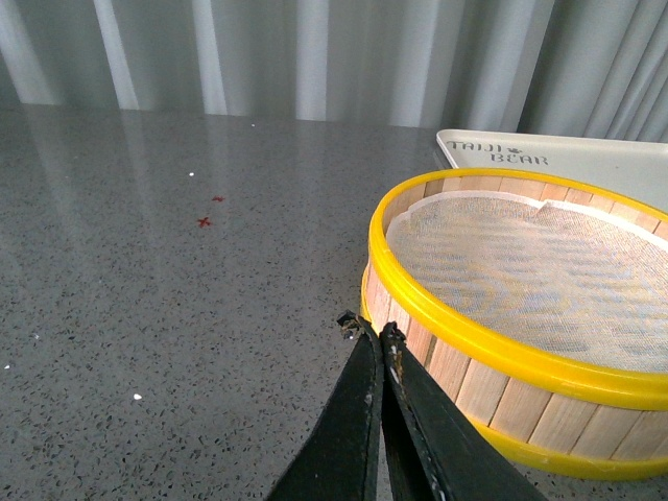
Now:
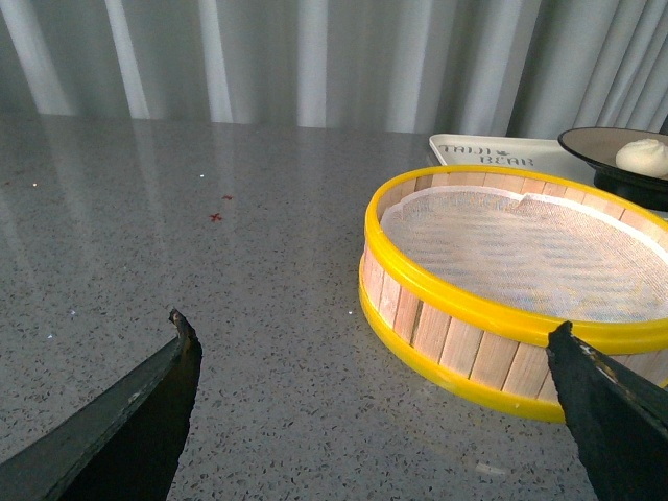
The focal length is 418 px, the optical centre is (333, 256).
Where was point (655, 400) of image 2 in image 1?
on the gripper
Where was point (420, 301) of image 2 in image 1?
[433, 336]
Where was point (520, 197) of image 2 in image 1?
[539, 204]
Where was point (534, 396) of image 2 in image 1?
[567, 450]
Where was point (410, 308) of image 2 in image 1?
[421, 342]
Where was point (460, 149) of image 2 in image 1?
[469, 146]
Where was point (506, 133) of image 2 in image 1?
[517, 127]
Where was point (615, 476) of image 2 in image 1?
on the gripper
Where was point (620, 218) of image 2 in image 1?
[654, 231]
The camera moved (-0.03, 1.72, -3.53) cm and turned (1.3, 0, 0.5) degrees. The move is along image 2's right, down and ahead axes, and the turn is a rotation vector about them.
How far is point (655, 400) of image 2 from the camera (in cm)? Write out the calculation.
In image 1: it moves with the camera, so can't triangulate
Estimated depth ≈ 7.3 cm
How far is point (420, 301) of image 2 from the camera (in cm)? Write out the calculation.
In image 1: (433, 336)
Lens distortion: small
With the camera's turn undone = (433, 336) rotated by (-1.3, 0, -0.5) degrees = (434, 345)
Disparity in y = 345 - 301 = 44 px
Pixels from centre = 345 - 256 = 89 px
Depth = (focal length × move down - pixels from centre × move ahead) / disparity = (418 × 1.72 - 89 × (-3.53)) / 44 = (718.96 - (-314.17)) / 44 = 1033.13 / 44 = 23.5 cm
